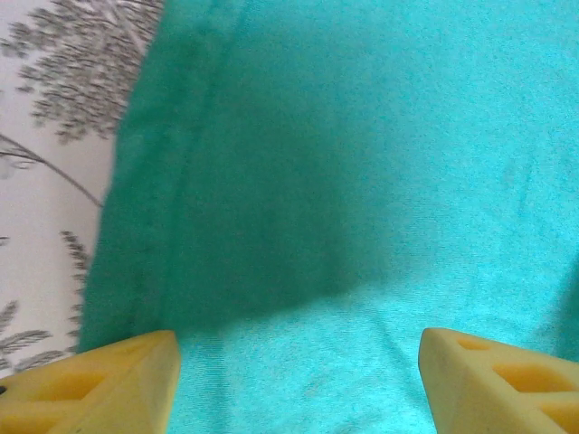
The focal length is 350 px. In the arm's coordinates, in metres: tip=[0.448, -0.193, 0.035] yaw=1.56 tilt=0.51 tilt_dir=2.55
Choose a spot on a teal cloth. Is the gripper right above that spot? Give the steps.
Teal cloth: at (346, 176)
Spot straight below the gripper: (285, 328)
Gap right in the image ≈ 0.020 m
Gap up in the image ≈ 0.046 m
Image right, in the arm's axes = (cos(yaw), sin(yaw)) = (cos(1.56), sin(1.56)) = (0.011, 1.000)
Image up, in the arm's axes = (-sin(yaw), cos(yaw)) = (-1.000, 0.011)
Move = gap right × image right + gap up × image up = 0.020 × (0.011, 1.000) + 0.046 × (-1.000, 0.011) = (-0.046, 0.021) m
Target = tip + move = (0.448, -0.193) + (-0.046, 0.021) = (0.402, -0.172) m
Length of the move = √((-0.046)² + 0.021²) = 0.051 m
Lined up (within 0.02 m)? 0.051 ≥ 0.02, so no
